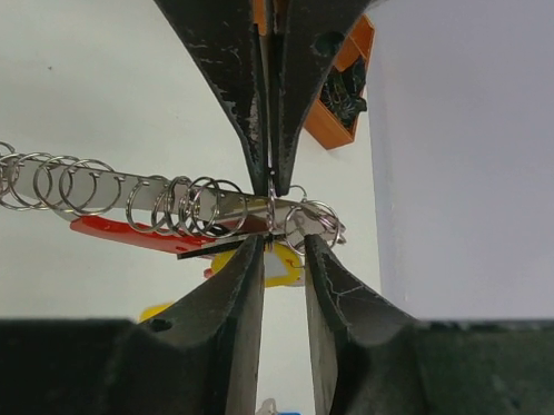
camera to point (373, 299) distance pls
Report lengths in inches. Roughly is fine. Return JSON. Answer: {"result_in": 4}
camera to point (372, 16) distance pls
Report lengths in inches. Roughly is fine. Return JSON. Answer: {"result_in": 33}
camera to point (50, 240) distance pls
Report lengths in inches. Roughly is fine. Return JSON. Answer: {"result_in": 13}
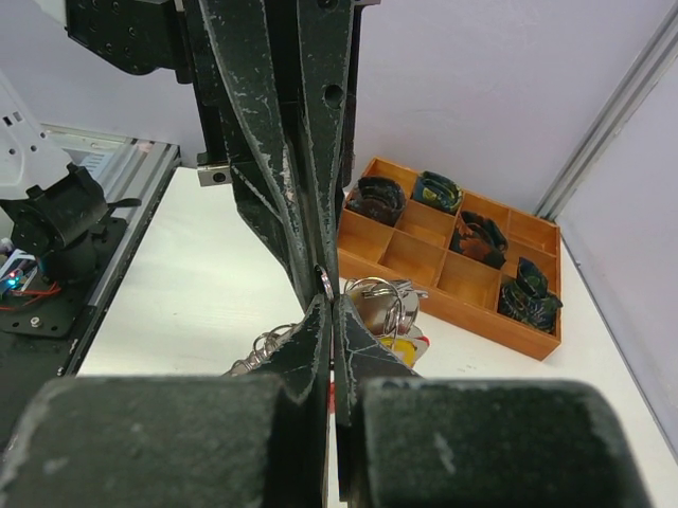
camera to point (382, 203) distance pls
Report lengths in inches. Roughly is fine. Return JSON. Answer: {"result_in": 24}
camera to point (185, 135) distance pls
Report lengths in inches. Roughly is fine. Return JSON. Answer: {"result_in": 29}
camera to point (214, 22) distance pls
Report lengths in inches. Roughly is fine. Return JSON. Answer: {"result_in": 6}
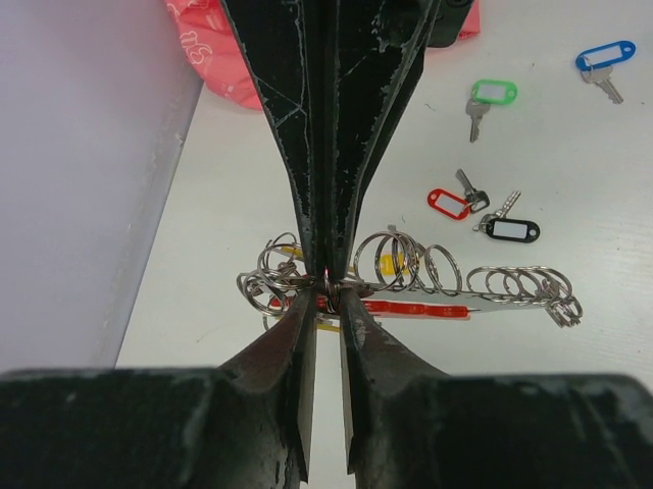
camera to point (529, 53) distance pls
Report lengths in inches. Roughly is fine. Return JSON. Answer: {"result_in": 17}
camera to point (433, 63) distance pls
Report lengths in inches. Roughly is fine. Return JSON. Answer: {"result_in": 18}
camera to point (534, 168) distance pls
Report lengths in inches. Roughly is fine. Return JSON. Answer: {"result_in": 15}
